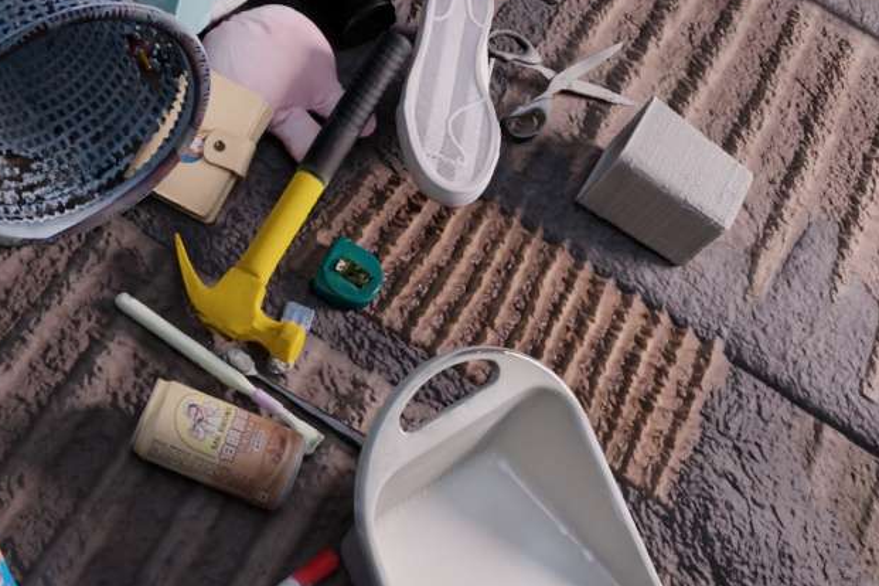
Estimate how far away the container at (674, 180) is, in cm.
114.5
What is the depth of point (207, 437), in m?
0.894
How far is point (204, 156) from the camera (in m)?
1.050
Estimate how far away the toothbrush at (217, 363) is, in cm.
97.6
